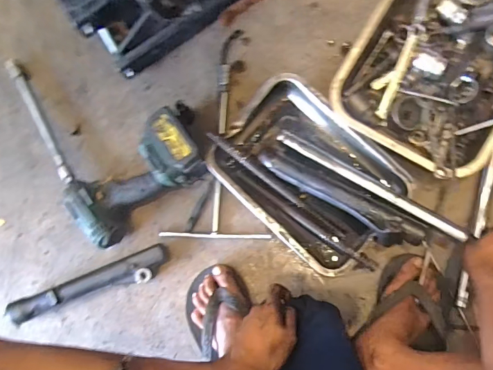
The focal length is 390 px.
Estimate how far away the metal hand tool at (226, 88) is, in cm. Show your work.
Edge pixels: (237, 29), (219, 135)
True size across the line of sight ~ 19.4 cm
Apparent size = sqrt((237 - 219)**2 + (135 - 29)**2) = 108 px
Distance = focal length * true size / apparent size = 390 * 19.4 / 108 = 70.1 cm
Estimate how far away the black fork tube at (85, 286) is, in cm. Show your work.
Edge pixels: (9, 320), (169, 256)
True size across the line of sight ~ 30.5 cm
Apparent size = sqrt((169 - 9)**2 + (320 - 256)**2) = 172 px
Distance = focal length * true size / apparent size = 390 * 30.5 / 172 = 69.2 cm
